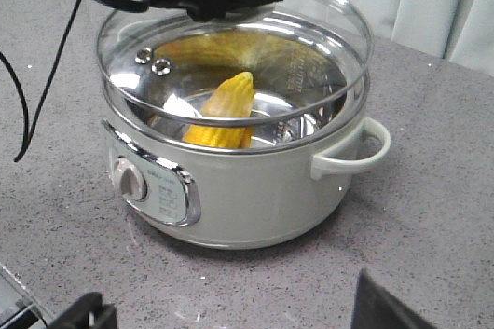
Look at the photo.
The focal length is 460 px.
the knob length estimate - 1.5 inches
3D dist the knob at column 129, row 183 to the corn at column 230, row 100 - 5.5 inches
the corn at column 230, row 100 camera distance - 17.9 inches
